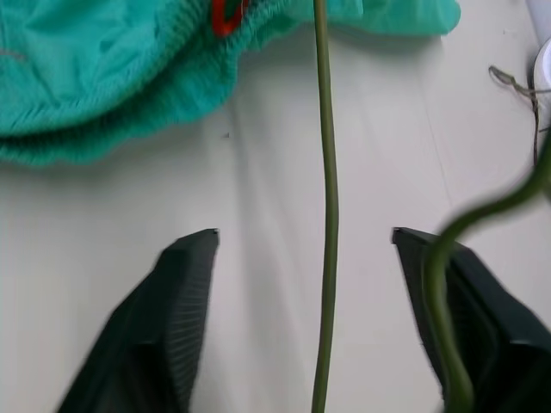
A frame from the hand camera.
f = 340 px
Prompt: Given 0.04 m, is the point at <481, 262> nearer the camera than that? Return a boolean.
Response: False

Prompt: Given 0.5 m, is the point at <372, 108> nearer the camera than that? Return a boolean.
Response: True

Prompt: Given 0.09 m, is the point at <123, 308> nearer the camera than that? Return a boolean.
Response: True

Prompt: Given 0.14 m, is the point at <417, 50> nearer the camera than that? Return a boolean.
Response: False

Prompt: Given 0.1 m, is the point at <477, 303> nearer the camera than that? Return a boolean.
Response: True

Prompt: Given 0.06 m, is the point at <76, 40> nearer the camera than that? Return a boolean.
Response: False

